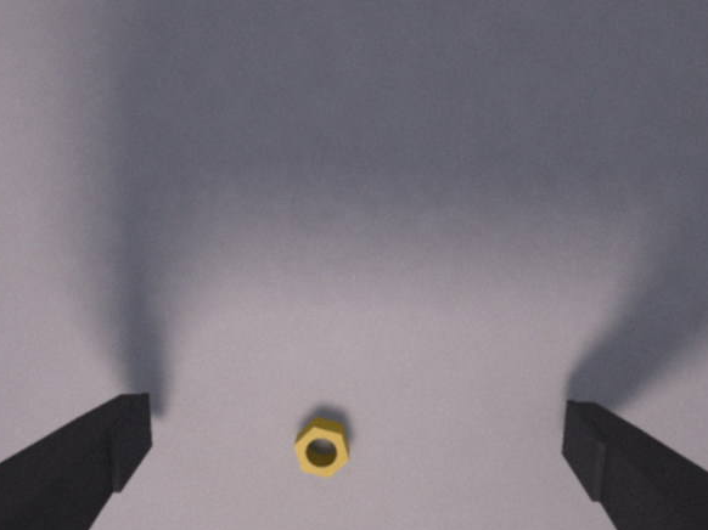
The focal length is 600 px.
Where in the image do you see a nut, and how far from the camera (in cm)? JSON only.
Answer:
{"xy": [316, 460], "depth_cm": 16.0}

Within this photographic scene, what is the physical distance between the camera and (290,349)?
15.8 centimetres

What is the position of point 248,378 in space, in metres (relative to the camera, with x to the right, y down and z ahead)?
(-0.028, 0.030, 0.160)

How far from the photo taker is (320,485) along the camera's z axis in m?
0.165

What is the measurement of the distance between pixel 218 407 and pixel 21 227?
0.069m

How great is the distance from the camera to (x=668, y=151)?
0.147 meters

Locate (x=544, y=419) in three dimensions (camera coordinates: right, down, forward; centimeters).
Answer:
(5.1, 4.1, 16.0)

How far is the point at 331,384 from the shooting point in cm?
16.0

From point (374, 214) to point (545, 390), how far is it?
6.5 cm

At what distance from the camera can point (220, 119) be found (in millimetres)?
148

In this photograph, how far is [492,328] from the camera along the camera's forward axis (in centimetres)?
15.6

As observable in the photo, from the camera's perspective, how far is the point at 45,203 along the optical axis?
0.153 metres

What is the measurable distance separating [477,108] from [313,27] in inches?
1.73

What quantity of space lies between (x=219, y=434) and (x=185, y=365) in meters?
0.021

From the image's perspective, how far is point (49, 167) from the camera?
15.2 centimetres
